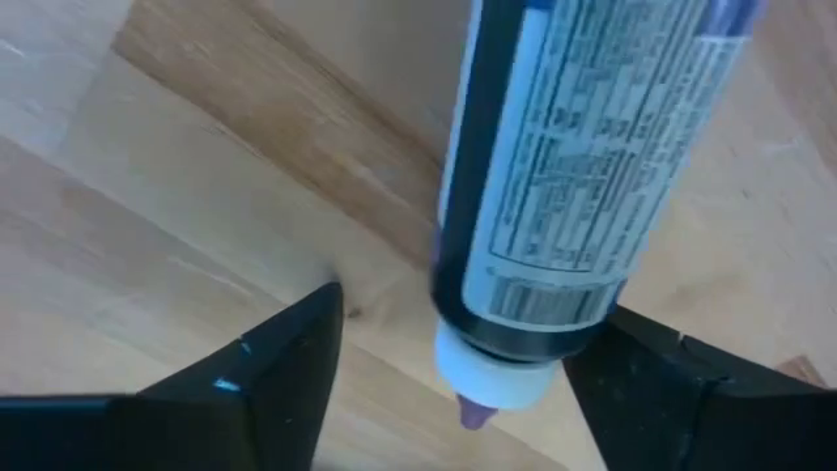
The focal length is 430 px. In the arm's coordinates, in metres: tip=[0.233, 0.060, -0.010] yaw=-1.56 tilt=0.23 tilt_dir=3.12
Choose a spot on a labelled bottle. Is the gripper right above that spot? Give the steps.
Labelled bottle: pixel (576, 172)
Where the gripper would land: (458, 307)
Error right in the picture ≈ 0.011 m
Error up in the picture ≈ 0.053 m
Picture right, in the arm's axes = (cos(yaw), sin(yaw)) = (cos(-1.56), sin(-1.56)) = (0.011, -1.000)
Picture up, in the arm's axes = (-sin(yaw), cos(yaw)) = (1.000, 0.011)
Move = error right × picture right + error up × picture up = 0.011 × (0.011, -1.000) + 0.053 × (1.000, 0.011) = (0.053, -0.010) m
New position = tip + move = (0.233, 0.060) + (0.053, -0.010) = (0.286, 0.050) m
Length of the move = √(0.053² + (-0.010)²) = 0.054 m
Lined up (within 0.02 m)? 0.054 ≥ 0.02, so no
